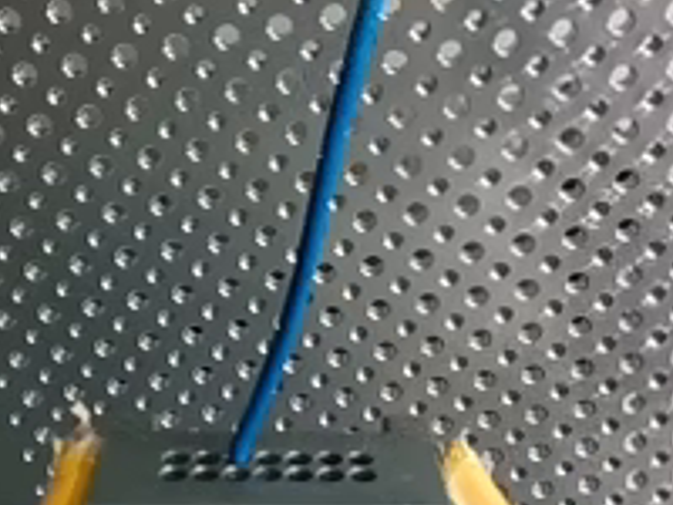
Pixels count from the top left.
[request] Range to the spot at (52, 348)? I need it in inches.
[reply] ~17.1 inches
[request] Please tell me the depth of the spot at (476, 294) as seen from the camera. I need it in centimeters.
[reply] ~42.9 centimeters
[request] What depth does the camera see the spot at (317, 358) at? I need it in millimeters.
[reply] ~435 millimeters
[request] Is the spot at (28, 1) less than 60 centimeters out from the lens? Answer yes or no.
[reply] yes
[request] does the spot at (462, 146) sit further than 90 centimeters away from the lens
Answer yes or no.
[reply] no
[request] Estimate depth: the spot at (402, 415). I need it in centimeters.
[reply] ~44.7 centimeters
